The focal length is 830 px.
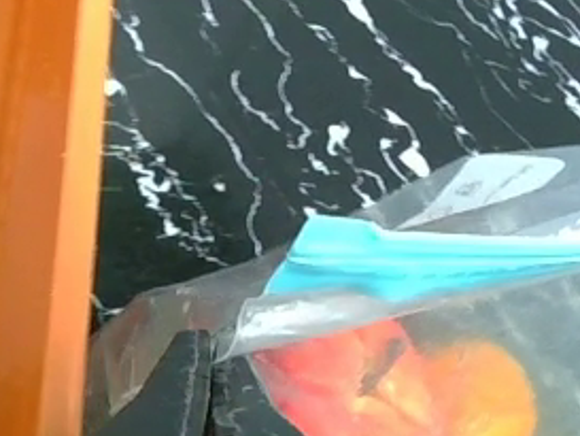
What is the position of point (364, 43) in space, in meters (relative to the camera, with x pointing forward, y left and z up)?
(0.500, -0.043, 0.103)

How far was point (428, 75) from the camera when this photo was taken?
20.05 inches

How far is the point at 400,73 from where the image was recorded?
0.501 metres

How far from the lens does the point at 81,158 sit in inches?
7.54

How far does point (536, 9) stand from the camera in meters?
0.584

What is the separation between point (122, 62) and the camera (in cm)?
42.2

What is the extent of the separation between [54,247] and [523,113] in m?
0.406

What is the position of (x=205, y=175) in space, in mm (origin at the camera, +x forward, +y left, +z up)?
(411, 43, 21)

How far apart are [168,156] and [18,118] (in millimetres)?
104

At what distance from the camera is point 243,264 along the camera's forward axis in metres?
0.393

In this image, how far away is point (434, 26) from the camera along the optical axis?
533 mm

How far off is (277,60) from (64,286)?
1.019ft

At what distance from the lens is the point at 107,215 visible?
14.87 inches

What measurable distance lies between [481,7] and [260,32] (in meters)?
0.172

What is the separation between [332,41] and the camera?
490 mm

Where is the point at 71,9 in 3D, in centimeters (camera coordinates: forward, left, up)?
(22.8, 6.1, 5.8)

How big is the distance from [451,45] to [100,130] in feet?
1.224

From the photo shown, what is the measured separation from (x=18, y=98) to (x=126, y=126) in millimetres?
87
